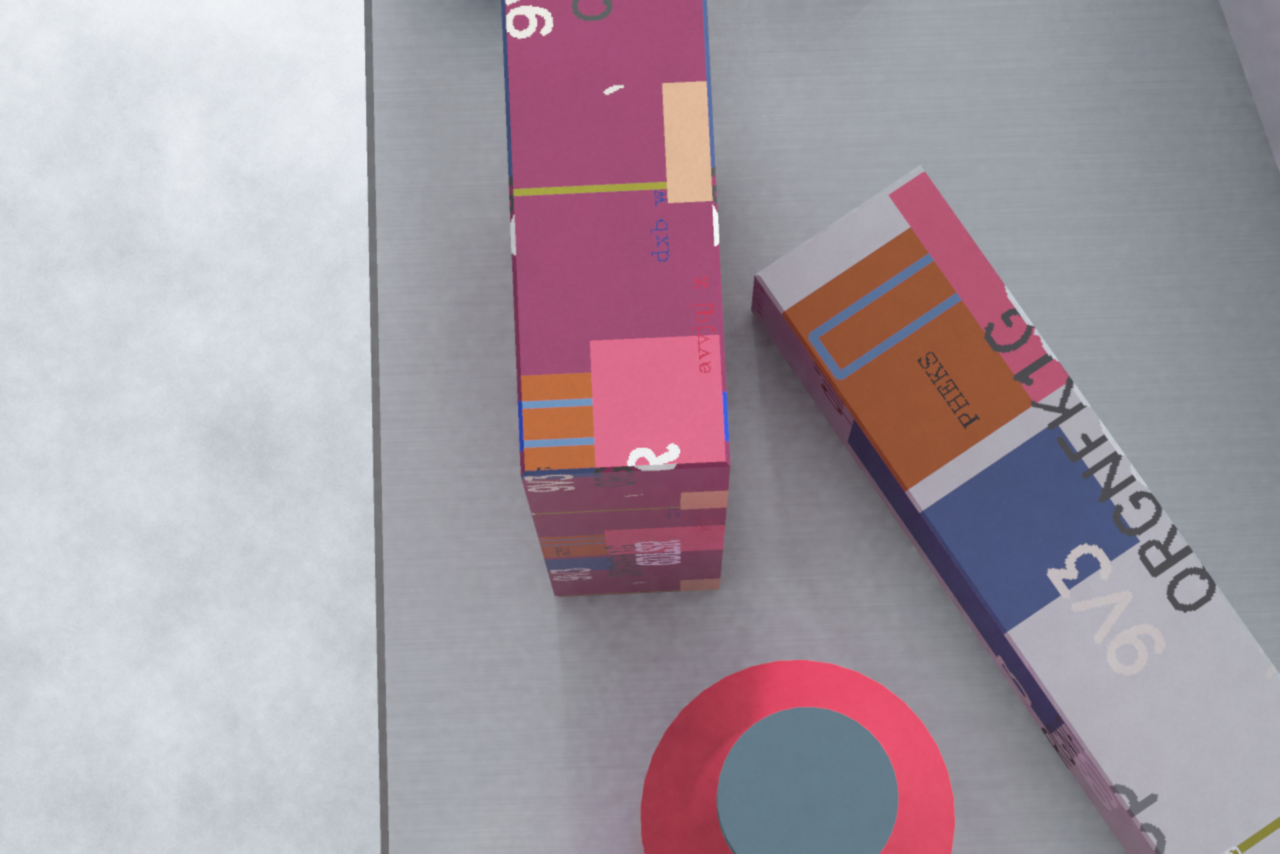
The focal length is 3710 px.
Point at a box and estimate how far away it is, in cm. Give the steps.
Location: (617, 292)
Edge pixels: (513, 299), (721, 290)
Size in the image = √((721 − 513)² + (299 − 290)²) = 208 px
True size ≈ 3.5 cm
Distance = focal length × true size ÷ size in the image = 3710 × 3.5 ÷ 208 = 62.4 cm
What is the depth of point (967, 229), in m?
0.811
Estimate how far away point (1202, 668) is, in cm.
75.5
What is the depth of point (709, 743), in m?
0.649
